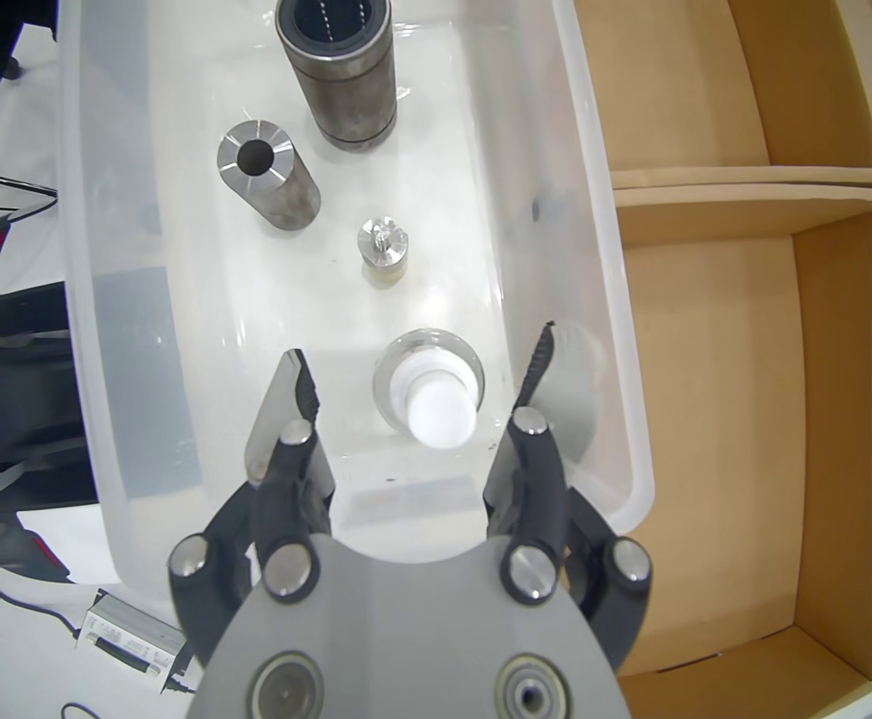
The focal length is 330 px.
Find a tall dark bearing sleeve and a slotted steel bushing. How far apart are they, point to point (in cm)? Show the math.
Tall dark bearing sleeve: pixel (338, 76), depth ≈ 14.3 cm
Slotted steel bushing: pixel (270, 173), depth ≈ 15.4 cm
Offset in the image plane ≈ 5.3 cm
Depth offset = 15.4 − 14.3 = 1.1 cm
Straight-line distance = √(offset in the image plane² + depth offset²) = √(5.3² + 1.1²) = 5.4 cm
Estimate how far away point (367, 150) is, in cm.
20.4
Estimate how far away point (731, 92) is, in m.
0.206
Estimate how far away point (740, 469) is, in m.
0.210
